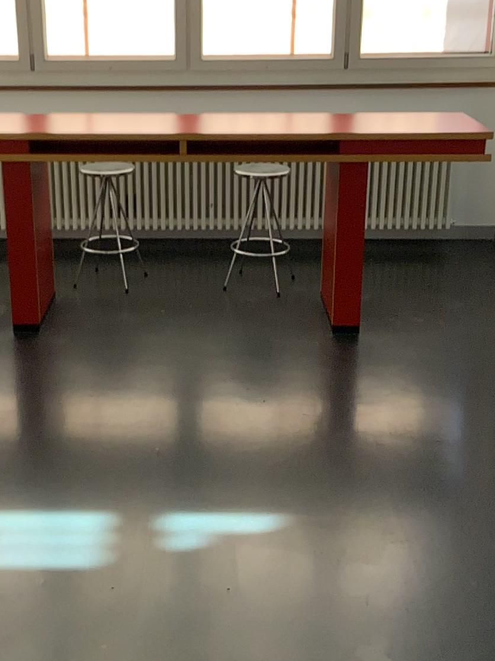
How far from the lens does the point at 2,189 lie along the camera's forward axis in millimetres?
3975

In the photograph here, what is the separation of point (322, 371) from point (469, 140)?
1175mm

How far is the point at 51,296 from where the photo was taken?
4566 millimetres

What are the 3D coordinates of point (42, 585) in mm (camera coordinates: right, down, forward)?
(-537, 665, 2524)

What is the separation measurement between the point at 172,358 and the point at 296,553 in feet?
4.62

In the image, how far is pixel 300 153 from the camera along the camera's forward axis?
3959 mm

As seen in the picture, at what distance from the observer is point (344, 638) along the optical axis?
2374 mm

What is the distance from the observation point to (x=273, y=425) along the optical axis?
3409 millimetres

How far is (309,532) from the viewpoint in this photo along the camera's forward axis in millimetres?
2795

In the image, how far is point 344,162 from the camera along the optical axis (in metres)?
3.98

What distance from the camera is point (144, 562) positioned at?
263cm

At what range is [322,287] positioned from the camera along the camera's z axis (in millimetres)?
4156

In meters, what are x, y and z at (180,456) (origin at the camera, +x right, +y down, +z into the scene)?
(-0.22, 0.41, 3.18)

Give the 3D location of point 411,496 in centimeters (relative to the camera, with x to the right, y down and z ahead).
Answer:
(50, 50, 299)

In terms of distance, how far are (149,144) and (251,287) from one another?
1.11 meters
